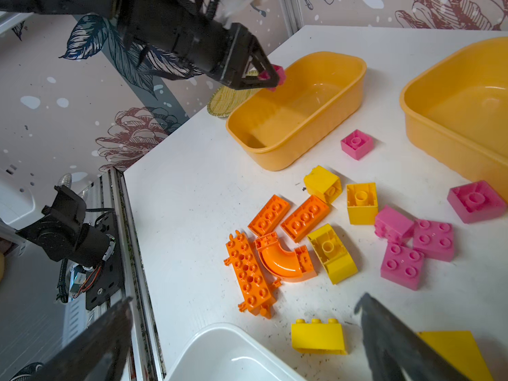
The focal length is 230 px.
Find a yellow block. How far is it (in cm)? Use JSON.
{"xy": [317, 336], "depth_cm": 21.4}
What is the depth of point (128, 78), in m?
0.621
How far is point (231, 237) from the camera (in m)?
0.345
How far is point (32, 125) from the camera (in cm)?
56.5
